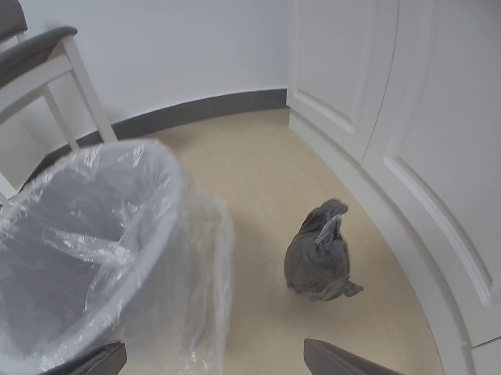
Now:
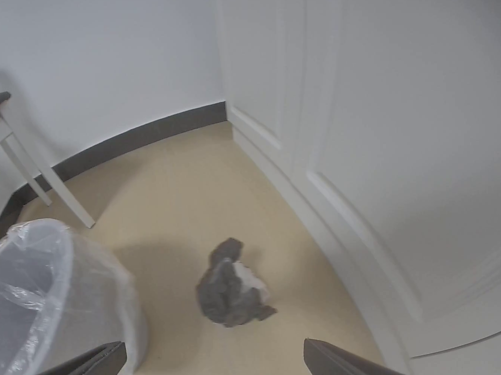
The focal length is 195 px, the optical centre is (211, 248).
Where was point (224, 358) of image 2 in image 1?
[292, 342]
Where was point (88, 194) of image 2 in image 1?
hidden
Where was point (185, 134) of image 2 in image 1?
[236, 116]
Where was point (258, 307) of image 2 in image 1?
[347, 282]
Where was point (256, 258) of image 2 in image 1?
hidden
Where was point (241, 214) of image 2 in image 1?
[304, 195]
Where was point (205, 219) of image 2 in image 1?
[267, 195]
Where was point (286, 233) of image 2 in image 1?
[351, 220]
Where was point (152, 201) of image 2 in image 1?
[207, 172]
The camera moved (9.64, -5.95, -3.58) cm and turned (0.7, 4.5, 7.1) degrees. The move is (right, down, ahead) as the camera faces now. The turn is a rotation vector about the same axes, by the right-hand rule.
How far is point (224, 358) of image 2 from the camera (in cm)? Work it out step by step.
Match in image 1: (292, 342)
Lens distortion: too large to triangulate
Estimated depth ≈ 31.1 cm
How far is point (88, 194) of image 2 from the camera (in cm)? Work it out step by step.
Match in image 1: hidden, so can't triangulate
Estimated depth ≈ 65.6 cm
